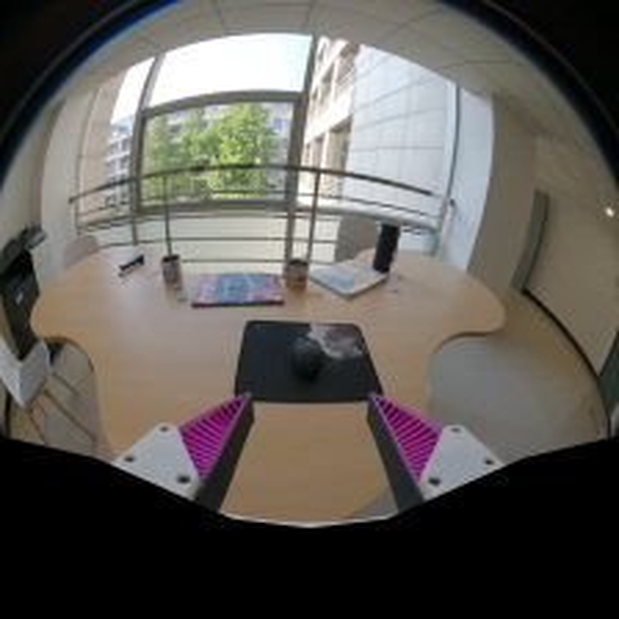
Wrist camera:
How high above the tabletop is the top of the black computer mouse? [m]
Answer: 0.042 m
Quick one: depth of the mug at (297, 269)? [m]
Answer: 0.752 m
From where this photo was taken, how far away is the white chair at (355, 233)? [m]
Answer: 1.673 m
